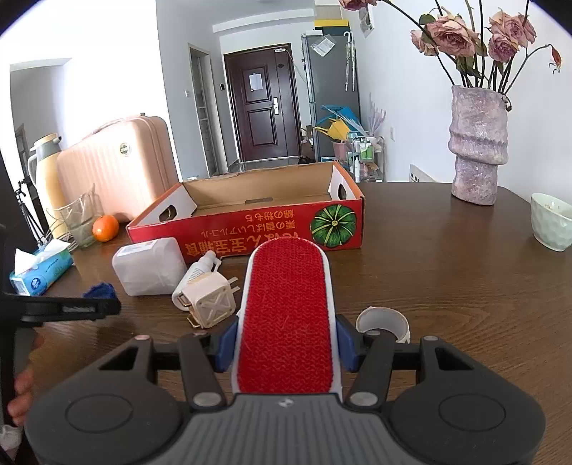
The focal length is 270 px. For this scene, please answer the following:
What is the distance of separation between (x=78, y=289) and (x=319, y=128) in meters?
2.699

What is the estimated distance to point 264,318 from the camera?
127 millimetres

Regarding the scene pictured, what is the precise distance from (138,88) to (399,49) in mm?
2487

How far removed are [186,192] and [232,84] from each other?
14.589 feet

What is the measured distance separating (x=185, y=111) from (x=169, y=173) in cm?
271.6

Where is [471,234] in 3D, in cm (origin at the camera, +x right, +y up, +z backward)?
(29.1, 3.9, -34.5)

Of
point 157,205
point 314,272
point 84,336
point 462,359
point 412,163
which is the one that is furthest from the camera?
point 412,163

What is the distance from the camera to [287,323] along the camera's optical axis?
0.125 m

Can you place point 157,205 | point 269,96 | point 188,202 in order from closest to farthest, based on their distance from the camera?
1. point 157,205
2. point 188,202
3. point 269,96

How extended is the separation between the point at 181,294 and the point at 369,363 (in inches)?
8.42

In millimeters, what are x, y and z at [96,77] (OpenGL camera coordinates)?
(-2196, 2084, -1919)

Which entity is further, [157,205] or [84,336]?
[157,205]

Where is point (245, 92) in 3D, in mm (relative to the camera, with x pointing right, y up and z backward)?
(-707, 2855, -3915)

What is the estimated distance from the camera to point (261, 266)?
0.501 ft

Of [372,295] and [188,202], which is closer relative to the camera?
[372,295]

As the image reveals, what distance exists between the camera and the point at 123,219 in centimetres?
53.3

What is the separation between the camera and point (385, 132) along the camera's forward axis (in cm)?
174.3

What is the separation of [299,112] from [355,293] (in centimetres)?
455.9

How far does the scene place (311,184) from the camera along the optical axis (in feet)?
1.693

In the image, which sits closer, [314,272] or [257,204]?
[314,272]

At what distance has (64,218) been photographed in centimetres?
44.6

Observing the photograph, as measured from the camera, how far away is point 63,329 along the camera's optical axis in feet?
0.847

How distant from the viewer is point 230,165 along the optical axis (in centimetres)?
419.8
